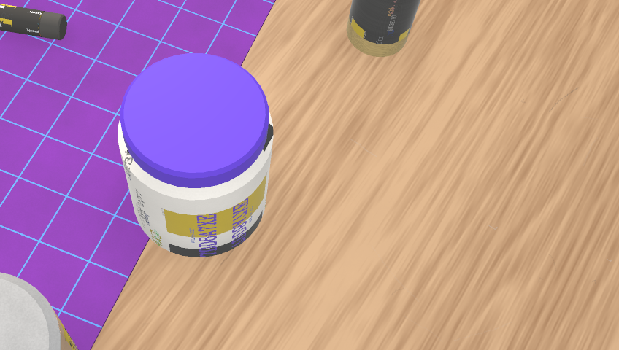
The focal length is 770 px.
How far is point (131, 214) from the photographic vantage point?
0.48 meters

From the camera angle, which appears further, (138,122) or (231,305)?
(231,305)

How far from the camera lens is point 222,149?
38.6cm

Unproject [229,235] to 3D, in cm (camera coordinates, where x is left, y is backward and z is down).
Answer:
(4.7, -44.7, 3.6)

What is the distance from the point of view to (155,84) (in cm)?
40.0

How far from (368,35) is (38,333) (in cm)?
31.1

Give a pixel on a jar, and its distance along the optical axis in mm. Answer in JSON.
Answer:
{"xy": [196, 153], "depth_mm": 384}

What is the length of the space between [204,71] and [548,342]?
0.26m

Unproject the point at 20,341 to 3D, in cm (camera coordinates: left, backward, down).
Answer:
(12.4, -32.8, 7.1)

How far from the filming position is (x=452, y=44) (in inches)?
22.44

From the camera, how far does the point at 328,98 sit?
53.6 centimetres

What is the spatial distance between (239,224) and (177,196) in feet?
0.19

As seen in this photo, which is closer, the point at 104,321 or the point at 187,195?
the point at 187,195

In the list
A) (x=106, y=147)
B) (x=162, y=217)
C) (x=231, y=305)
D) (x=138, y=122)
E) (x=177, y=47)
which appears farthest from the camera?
(x=177, y=47)

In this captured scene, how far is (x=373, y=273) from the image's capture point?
0.48 meters

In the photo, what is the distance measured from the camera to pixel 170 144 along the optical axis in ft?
1.26

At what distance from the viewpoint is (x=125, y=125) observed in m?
0.39

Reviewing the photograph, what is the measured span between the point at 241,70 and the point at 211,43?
14.5cm
